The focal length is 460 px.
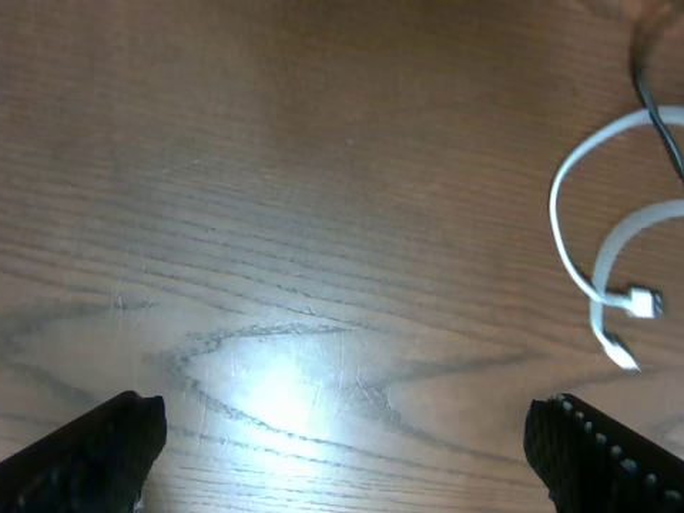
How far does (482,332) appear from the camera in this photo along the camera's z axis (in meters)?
0.264

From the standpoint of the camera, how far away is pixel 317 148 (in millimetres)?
227

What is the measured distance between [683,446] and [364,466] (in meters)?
0.216

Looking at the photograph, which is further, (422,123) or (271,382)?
(271,382)

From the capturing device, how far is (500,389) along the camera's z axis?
0.276m

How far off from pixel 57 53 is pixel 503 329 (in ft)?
0.861

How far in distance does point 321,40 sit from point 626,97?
160 millimetres

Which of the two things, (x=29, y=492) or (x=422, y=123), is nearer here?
(x=29, y=492)

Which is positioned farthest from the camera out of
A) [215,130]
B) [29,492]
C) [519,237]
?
[519,237]

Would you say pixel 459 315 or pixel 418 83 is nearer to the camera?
pixel 418 83

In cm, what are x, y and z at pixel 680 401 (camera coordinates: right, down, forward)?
(21.9, 9.4, 29.3)

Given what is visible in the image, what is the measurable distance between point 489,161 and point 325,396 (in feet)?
0.515

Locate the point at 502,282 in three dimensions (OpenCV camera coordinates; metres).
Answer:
(0.089, 0.015, 0.257)

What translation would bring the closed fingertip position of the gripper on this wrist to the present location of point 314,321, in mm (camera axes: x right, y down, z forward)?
(-15, 1, 156)

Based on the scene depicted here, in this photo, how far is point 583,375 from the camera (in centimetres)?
28.0

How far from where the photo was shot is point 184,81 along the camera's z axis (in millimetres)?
213

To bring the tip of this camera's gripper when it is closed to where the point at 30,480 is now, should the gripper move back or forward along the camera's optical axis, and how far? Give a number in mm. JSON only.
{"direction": "back", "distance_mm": 33}

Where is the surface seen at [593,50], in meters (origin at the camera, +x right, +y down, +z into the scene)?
(0.126, -0.103, 0.228)

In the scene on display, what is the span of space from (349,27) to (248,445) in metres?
0.229

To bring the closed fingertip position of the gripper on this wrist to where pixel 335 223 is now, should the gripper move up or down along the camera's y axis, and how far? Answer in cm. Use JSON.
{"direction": "up", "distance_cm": 5.1}

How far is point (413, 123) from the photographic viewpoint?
9.00 inches

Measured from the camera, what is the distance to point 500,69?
0.741 feet

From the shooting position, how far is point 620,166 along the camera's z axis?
0.246 meters

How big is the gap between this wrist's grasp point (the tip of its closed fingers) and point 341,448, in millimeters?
197

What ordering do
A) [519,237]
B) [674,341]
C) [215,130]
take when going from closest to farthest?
[215,130], [519,237], [674,341]

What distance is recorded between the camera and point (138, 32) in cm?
20.5

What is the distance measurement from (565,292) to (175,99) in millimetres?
230
